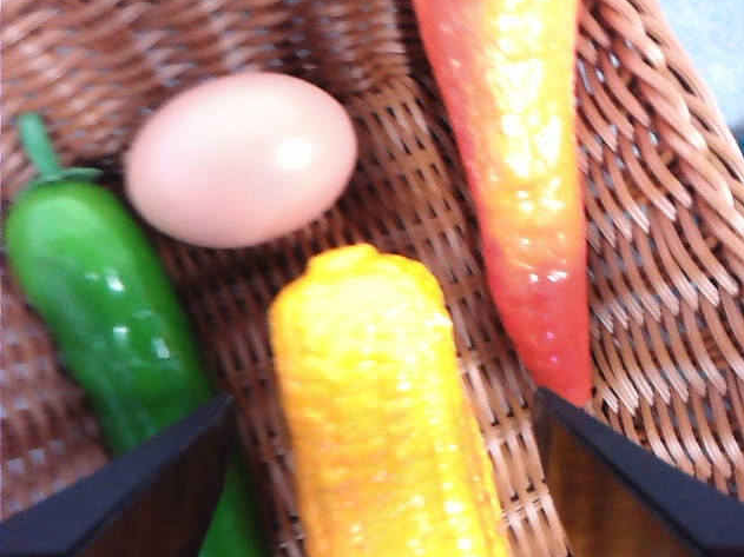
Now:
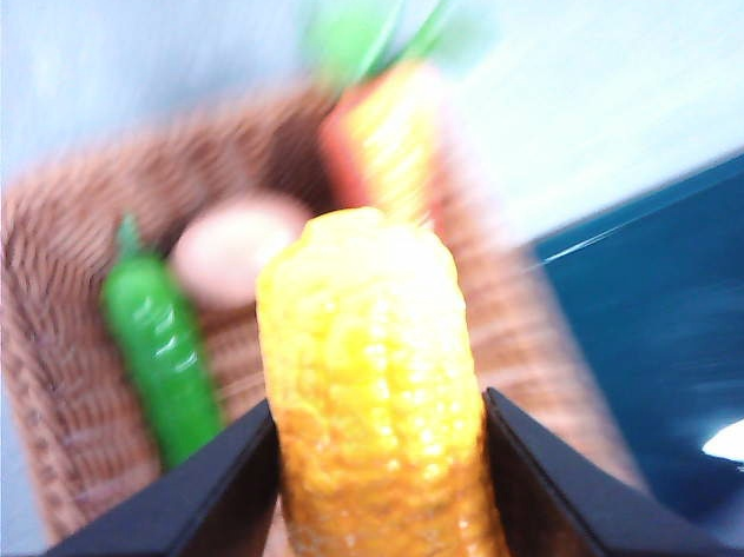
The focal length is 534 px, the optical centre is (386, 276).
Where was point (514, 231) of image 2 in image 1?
hidden
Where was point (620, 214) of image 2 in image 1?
out of view
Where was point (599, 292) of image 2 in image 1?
out of view
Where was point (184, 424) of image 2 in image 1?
hidden
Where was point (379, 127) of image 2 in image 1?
out of view
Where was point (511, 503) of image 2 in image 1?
on the gripper
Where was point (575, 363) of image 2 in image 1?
out of view
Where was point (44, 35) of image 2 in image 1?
out of view
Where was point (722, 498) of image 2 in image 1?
out of view
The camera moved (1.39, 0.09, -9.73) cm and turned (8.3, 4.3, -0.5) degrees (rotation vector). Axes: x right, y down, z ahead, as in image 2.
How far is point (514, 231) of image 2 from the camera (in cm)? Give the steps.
Same point in image 1: hidden, so can't triangulate
Depth by eye ≈ 28.8 cm
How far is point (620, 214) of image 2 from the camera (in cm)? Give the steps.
Same point in image 1: out of view, so can't triangulate
Depth by eye ≈ 29.7 cm
